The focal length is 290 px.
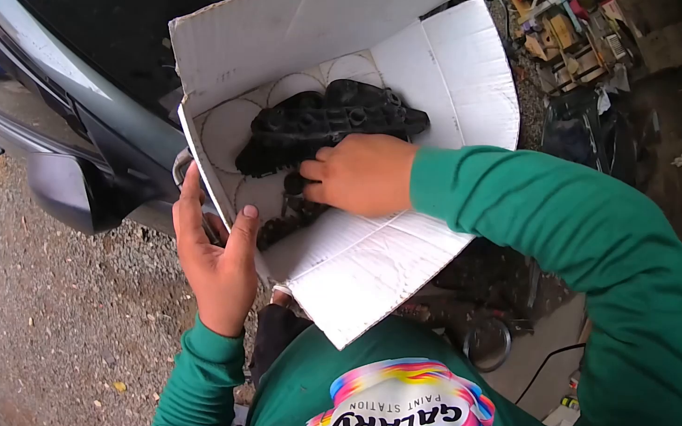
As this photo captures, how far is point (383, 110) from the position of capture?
399 millimetres

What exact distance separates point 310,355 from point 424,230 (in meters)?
0.213

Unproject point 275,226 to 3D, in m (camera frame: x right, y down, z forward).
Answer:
(-0.095, 0.019, 0.406)

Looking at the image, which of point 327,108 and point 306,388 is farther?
point 327,108

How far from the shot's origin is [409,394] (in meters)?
0.246

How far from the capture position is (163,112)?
0.998 ft

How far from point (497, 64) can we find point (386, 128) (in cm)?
18.3

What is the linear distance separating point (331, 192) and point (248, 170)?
0.126m

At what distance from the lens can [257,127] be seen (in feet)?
1.088

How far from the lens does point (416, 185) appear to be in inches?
10.54

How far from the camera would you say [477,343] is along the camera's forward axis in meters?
1.604

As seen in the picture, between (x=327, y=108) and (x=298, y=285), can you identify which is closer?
(x=298, y=285)

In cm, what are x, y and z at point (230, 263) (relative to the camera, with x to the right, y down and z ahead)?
(-10.0, 4.7, 24.4)

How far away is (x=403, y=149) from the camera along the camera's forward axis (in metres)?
0.297

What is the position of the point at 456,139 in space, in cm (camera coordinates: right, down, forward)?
(17.4, -11.0, 39.8)

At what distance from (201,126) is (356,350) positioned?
1.148ft

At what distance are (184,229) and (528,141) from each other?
2.386 metres

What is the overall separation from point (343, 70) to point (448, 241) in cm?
31.8

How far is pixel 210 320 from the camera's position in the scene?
0.811ft

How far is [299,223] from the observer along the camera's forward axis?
0.419 m
